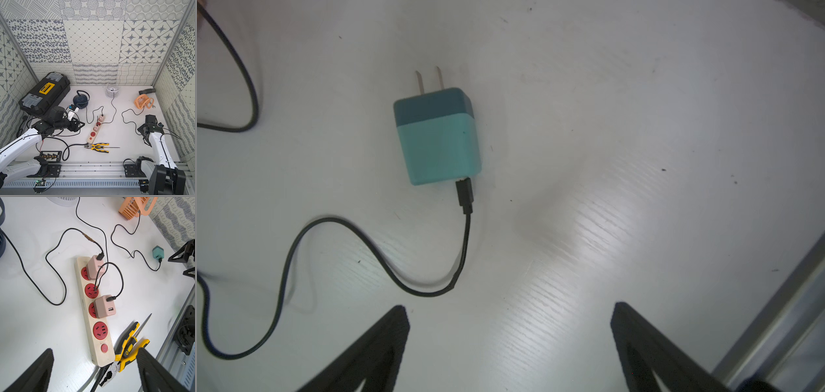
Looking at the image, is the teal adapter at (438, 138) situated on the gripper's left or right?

Left

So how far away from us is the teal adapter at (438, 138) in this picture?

0.126 m

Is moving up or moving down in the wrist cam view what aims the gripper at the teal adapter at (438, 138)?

Up

